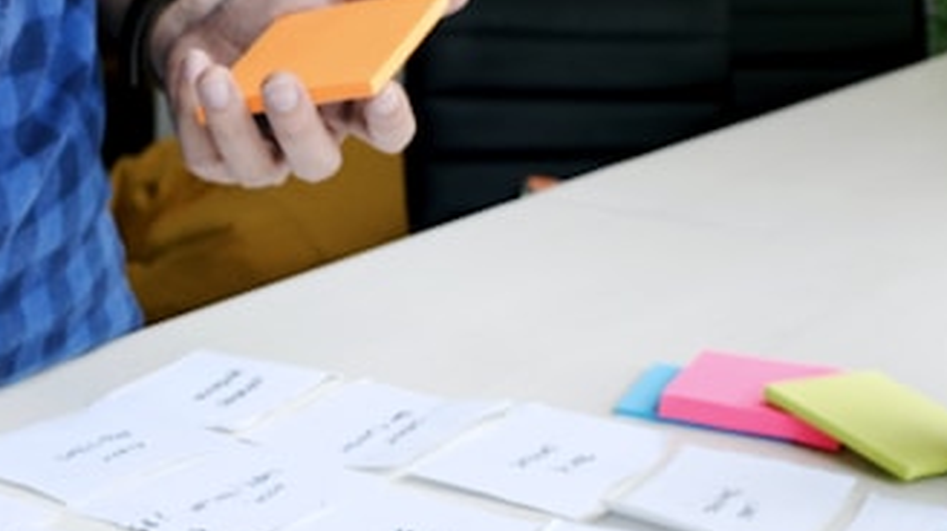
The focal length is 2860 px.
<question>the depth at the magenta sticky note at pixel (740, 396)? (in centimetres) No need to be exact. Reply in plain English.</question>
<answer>The camera is separated from the magenta sticky note at pixel (740, 396) by 113 centimetres.</answer>
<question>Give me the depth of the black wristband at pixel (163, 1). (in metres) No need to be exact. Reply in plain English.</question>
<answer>The distance from the camera to the black wristband at pixel (163, 1) is 1.27 metres.</answer>
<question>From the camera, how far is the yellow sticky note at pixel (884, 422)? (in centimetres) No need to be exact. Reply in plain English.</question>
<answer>The estimated depth of the yellow sticky note at pixel (884, 422) from the camera is 109 centimetres.</answer>
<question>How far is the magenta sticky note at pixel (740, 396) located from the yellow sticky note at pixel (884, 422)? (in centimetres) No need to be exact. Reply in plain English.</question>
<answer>The magenta sticky note at pixel (740, 396) and the yellow sticky note at pixel (884, 422) sit about 6 centimetres from each other.</answer>
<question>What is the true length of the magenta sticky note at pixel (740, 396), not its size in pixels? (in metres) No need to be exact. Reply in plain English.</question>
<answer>The maximum extent of the magenta sticky note at pixel (740, 396) is roughly 0.07 metres.</answer>
